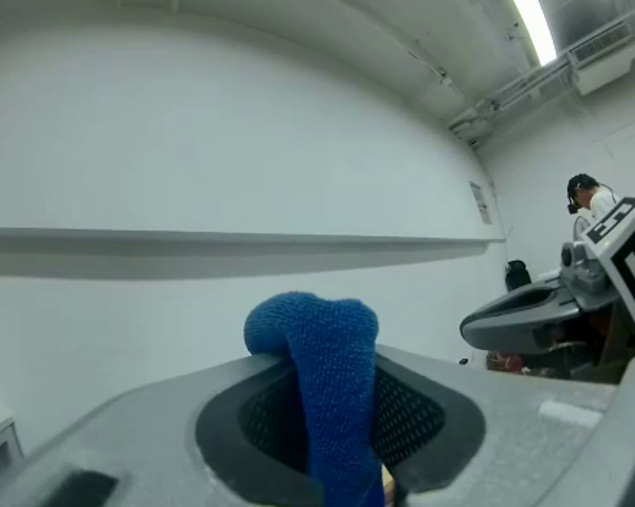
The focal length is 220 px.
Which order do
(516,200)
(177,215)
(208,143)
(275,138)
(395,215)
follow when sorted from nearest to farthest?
(177,215) < (208,143) < (275,138) < (395,215) < (516,200)

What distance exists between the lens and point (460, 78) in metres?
1.691

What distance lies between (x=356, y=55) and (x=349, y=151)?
117.7 centimetres

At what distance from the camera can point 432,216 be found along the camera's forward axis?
60.73 inches

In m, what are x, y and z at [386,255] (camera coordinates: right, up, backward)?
(0.460, -0.017, -1.403)

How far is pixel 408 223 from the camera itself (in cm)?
136.6

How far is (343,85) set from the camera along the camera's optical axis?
145.8 cm

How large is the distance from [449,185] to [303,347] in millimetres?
2340

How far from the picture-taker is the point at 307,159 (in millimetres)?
1095

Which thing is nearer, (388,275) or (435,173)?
(388,275)

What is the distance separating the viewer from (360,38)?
1.330m

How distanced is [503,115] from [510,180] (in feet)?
3.232

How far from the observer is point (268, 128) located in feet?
3.364

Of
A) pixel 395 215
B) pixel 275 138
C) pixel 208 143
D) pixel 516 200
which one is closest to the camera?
pixel 208 143

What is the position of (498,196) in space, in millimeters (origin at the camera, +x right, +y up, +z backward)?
(2702, 827, -2556)

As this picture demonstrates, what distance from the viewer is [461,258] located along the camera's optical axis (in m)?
1.884

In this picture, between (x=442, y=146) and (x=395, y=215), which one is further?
(x=442, y=146)

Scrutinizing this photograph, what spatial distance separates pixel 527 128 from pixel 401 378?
394.0cm

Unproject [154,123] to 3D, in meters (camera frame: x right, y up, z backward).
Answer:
(-0.728, 0.556, -0.750)

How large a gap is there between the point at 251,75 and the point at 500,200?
3.485 m

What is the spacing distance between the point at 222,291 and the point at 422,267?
137.9 centimetres

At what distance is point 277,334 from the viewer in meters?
0.089
